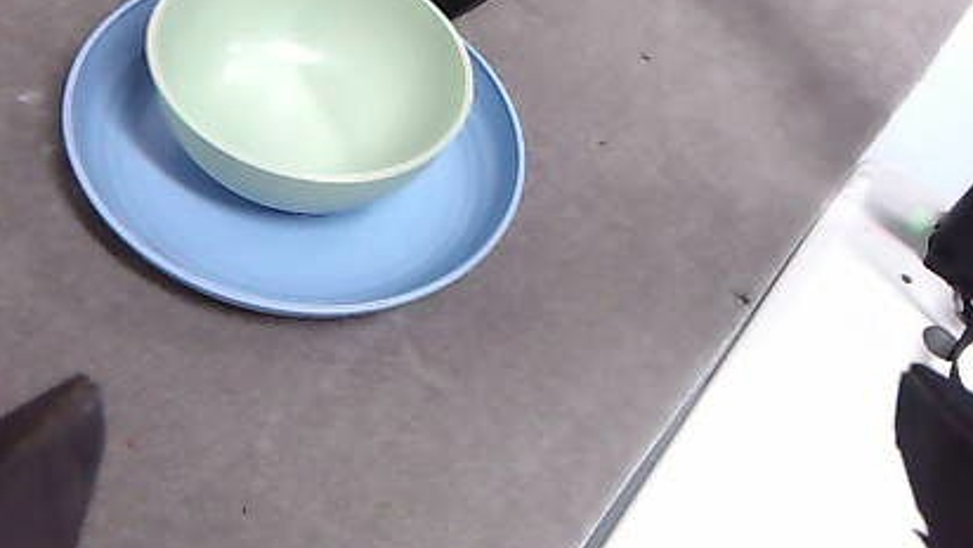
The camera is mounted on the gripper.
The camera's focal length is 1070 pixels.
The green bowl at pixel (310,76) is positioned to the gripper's left.
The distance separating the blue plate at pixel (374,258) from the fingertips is thirty-four centimetres.
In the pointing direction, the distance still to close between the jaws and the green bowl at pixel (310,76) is thirty-eight centimetres.
